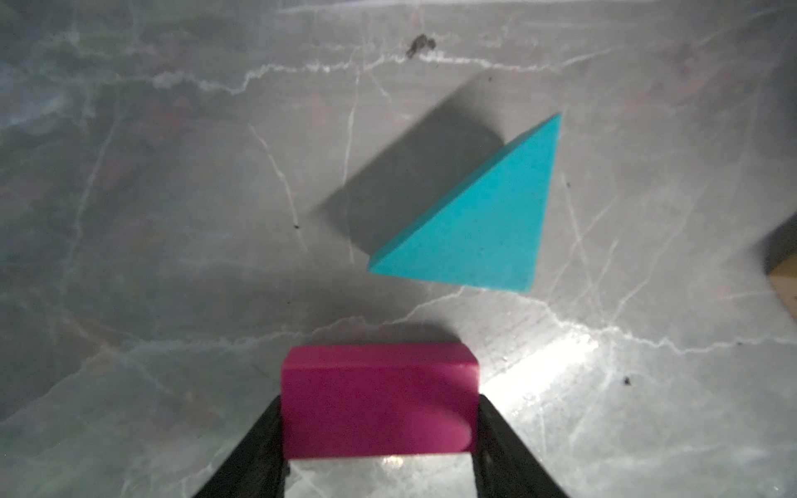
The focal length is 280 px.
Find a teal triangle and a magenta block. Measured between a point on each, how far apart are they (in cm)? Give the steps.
Teal triangle: pixel (471, 242), depth ≈ 6.8 cm
Magenta block: pixel (375, 400), depth ≈ 8.3 cm
Offset in the image plane ≈ 5.0 cm
Depth offset = 8.3 - 6.8 = 1.5 cm
Distance = √(offset in the image plane² + depth offset²) = √(5.0² + 1.5²) = 5.2 cm
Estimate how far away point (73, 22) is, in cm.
9.4
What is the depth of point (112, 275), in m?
0.100
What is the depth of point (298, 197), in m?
0.097
